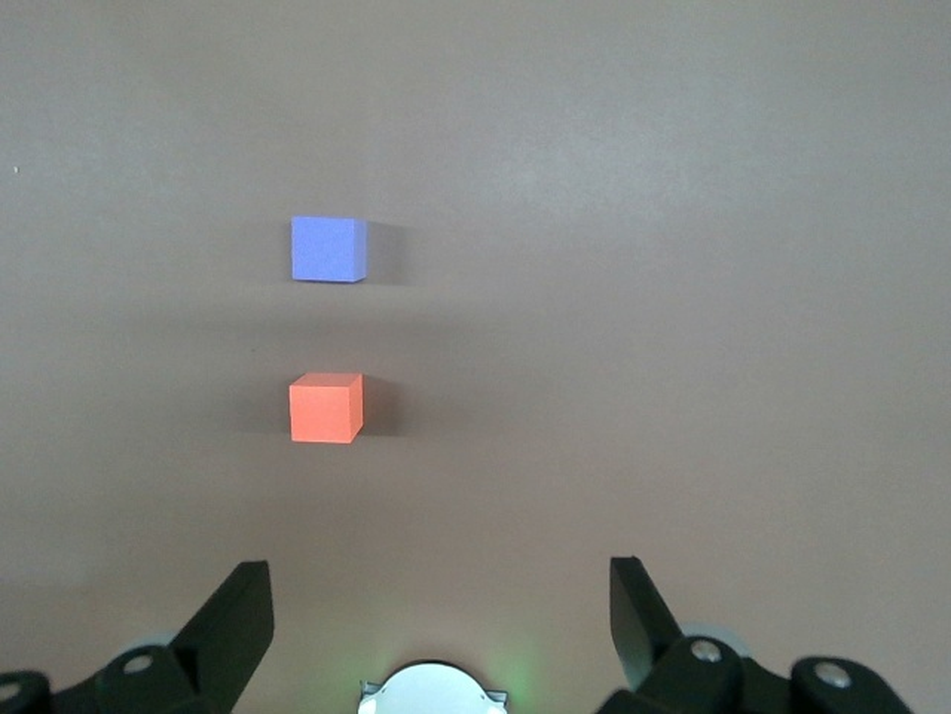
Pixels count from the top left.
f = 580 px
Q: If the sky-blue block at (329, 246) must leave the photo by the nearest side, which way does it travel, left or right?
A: Left
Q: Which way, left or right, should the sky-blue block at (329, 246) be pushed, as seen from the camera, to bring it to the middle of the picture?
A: Right
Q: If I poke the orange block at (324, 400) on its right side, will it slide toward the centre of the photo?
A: No
